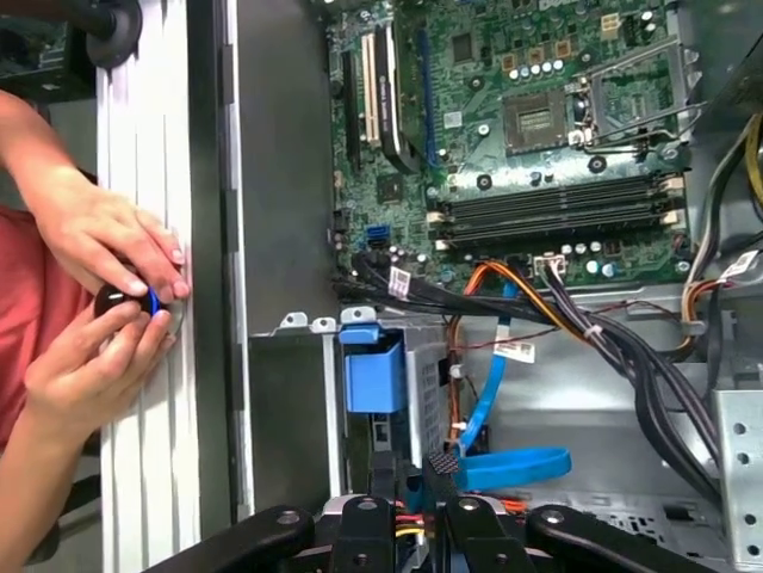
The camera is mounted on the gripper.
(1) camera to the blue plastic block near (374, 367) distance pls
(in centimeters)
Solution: 21.5
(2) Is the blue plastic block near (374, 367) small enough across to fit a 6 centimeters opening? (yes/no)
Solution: Yes.
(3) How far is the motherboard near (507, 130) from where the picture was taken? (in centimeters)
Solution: 33.7
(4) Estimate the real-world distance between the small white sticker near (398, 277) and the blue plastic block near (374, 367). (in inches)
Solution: 3.3
